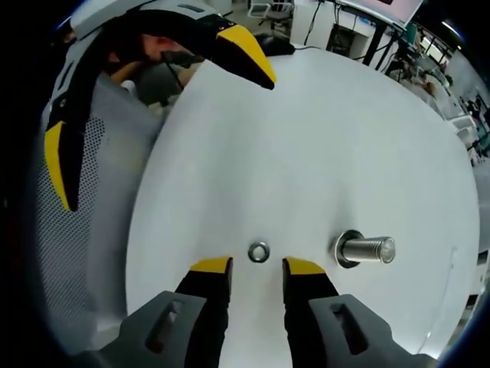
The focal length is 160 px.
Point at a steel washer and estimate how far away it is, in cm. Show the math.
Position in the image: (259, 251)
Edge pixels: (248, 252), (269, 252)
Size in the image = 269 - 248 = 21 px
True size: about 1.8 cm
Depth = focal length * true size / size in the image = 160 * 1.8 / 21 = 13.7 cm
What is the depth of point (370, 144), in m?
0.165
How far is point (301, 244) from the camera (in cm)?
13.4
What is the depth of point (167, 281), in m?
0.125
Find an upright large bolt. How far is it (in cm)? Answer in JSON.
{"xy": [366, 249], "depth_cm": 8.5}
